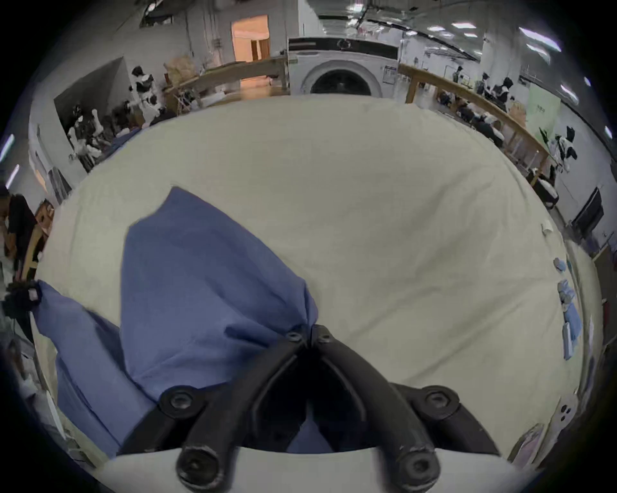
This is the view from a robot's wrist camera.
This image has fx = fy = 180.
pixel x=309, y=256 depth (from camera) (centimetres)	15
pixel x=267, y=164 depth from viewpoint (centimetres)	22
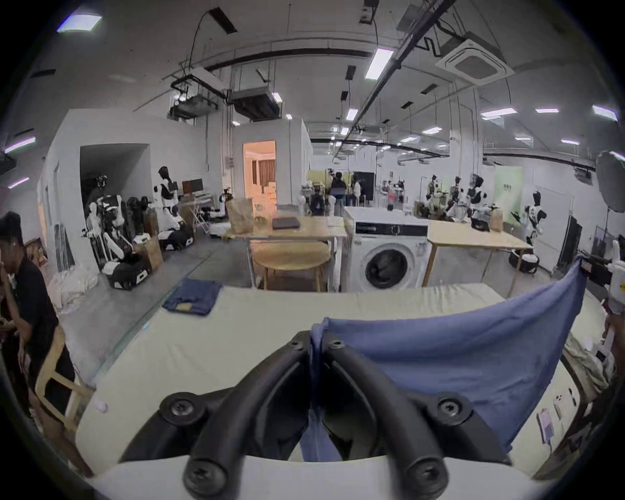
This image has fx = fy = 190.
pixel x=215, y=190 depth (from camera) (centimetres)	505
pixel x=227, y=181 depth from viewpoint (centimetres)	523
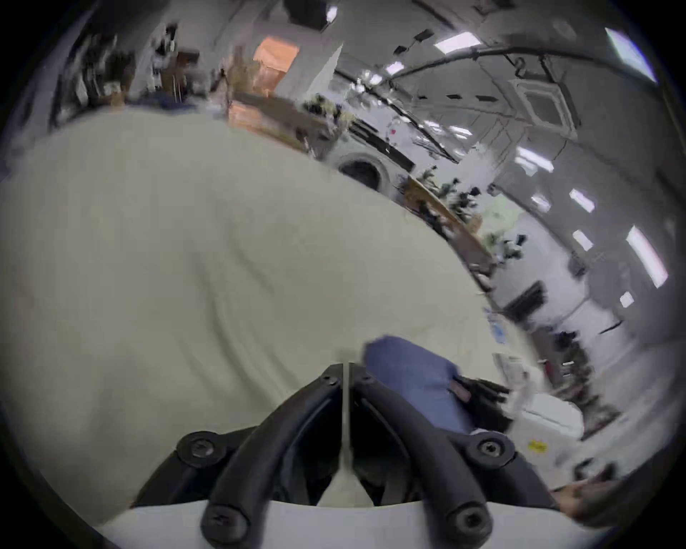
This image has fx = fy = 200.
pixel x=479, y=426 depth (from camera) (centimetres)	18
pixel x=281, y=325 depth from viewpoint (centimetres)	19
